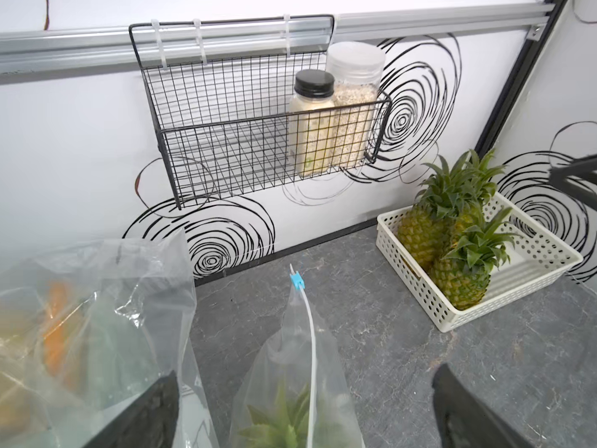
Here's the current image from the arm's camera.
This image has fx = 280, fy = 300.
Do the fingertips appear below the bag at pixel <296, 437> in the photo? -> No.
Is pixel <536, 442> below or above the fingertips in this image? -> Below.
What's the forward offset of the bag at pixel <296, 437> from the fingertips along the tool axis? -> About 0.081 meters.
